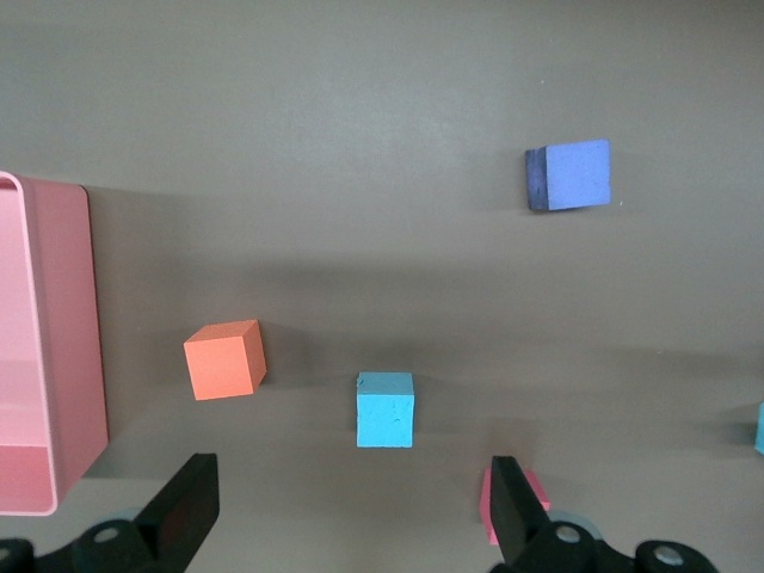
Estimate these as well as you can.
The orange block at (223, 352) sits 455 mm from the camera.
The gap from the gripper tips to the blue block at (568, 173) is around 359 mm.
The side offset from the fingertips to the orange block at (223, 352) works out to 150 mm to the left.
